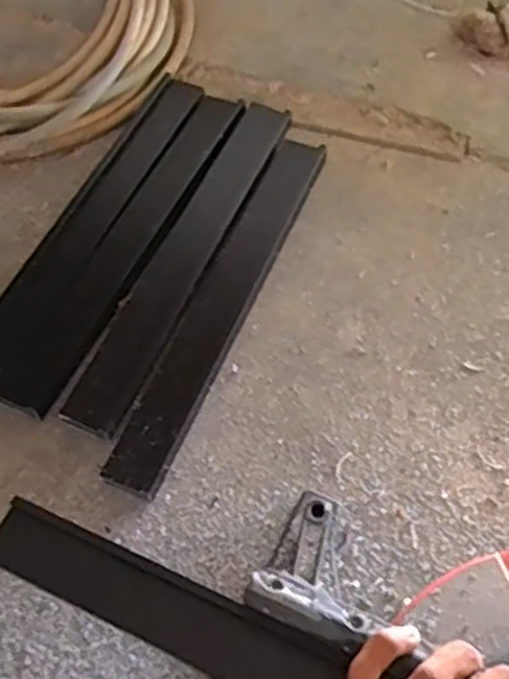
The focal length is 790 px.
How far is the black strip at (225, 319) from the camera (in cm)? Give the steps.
Endpoints: (305, 144), (125, 489)
True size: about 34.3 cm
Apparent size = sqrt((305 - 125)^2 + (489 - 144)^2) = 389 px
Distance = focal length * true size / apparent size = 790 * 34.3 / 389 = 69.7 cm
